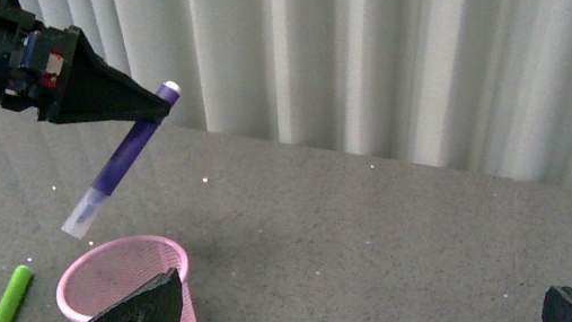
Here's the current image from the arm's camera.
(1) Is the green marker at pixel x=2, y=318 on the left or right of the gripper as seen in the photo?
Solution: left
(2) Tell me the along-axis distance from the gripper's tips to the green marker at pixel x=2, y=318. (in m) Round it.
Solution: 0.22
